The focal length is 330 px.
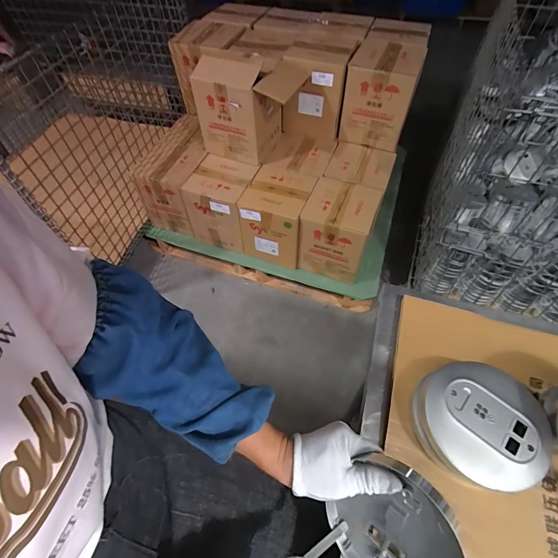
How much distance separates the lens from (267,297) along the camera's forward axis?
1.289 meters

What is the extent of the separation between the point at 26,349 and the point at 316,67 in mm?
1199

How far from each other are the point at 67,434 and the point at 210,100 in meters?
1.079

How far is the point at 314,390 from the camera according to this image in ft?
3.642

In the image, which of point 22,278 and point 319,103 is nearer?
point 22,278

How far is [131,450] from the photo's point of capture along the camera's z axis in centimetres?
36.5

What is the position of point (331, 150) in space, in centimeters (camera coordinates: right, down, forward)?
(19.7, -47.9, 122.6)

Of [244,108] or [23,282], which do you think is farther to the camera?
[244,108]

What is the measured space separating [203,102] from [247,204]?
1.186 feet

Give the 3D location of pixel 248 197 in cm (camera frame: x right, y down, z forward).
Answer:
(-10.0, -27.0, 108.6)

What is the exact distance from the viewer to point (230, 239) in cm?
124.3

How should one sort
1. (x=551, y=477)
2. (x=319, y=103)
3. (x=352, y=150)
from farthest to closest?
(x=352, y=150) > (x=319, y=103) > (x=551, y=477)

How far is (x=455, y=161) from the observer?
120.3 cm

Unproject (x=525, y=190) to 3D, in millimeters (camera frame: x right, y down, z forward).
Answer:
(790, -284, 1053)

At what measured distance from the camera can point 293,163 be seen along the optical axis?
3.946 feet

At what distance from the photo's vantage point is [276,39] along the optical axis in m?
1.193

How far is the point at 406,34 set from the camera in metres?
1.128

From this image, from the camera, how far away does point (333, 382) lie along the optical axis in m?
1.116

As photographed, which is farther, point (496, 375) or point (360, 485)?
point (496, 375)

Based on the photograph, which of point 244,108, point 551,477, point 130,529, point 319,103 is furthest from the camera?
point 319,103

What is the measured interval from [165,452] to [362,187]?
1019 millimetres

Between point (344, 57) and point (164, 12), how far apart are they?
736 mm

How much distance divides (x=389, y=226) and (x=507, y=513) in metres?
1.197
